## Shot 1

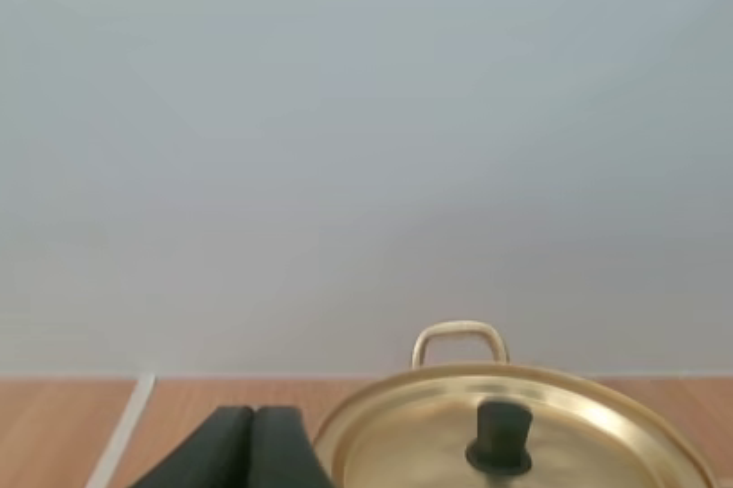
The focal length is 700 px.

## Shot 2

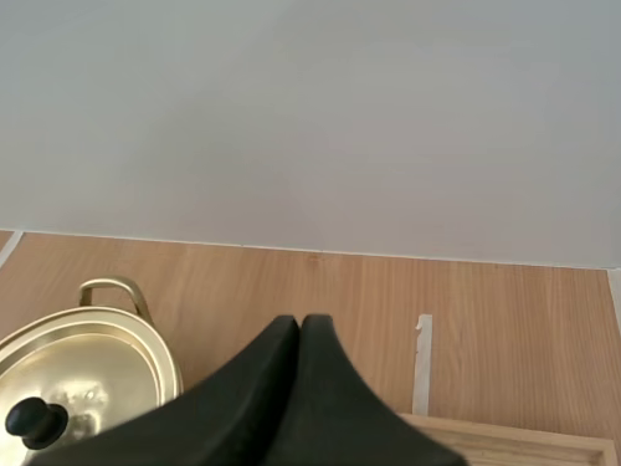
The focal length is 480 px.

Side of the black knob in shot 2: left.
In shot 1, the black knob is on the right.
